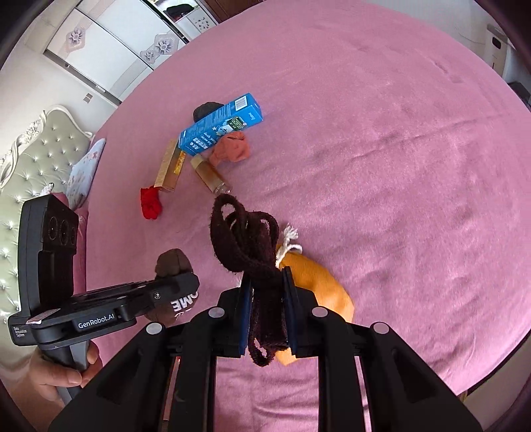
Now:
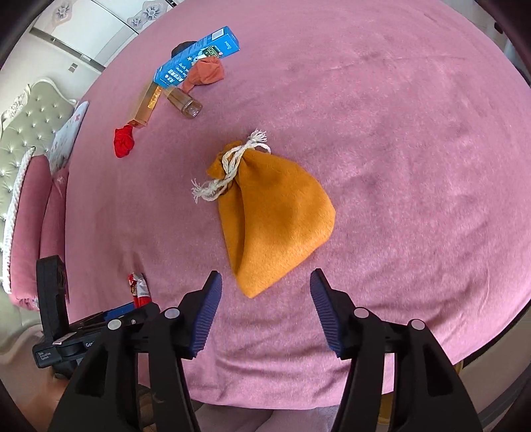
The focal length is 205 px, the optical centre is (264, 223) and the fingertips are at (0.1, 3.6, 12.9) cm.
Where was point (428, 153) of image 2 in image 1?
[434, 246]
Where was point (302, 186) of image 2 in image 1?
[330, 292]
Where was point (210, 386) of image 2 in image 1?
[244, 426]
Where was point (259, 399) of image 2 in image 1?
out of view
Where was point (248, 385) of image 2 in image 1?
[279, 426]
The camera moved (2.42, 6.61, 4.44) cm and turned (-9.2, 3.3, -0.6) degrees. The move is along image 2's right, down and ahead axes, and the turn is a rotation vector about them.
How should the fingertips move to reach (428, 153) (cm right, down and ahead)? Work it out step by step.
Same point in image 1: (434, 246)
Lens distortion: too large to triangulate
Depth ~ 14.2 cm
Right of the camera ~ 16.0 cm
Down from the camera ~ -6.8 cm
From the fingertips = (right, down, depth) - fingertips = (16.0, -6.8, 14.2) - (0.1, 3.6, 12.9) = (15.9, -10.4, 1.3) cm
Would the fingertips close on that exact spot? no
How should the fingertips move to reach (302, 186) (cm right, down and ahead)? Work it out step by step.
Same point in image 1: (330, 292)
Lens distortion: too large to triangulate
Depth ~ 15.3 cm
Right of the camera = (x - centre x) * depth / focal length = (302 - 264) * 15.3 / 205 = 2.8 cm
Down from the camera = (y - centre y) * depth / focal length = (186 - 223) * 15.3 / 205 = -2.8 cm
From the fingertips = (right, down, depth) - fingertips = (2.8, -2.8, 15.3) - (0.1, 3.6, 12.9) = (2.7, -6.4, 2.4) cm
Would the fingertips close on that exact spot? no
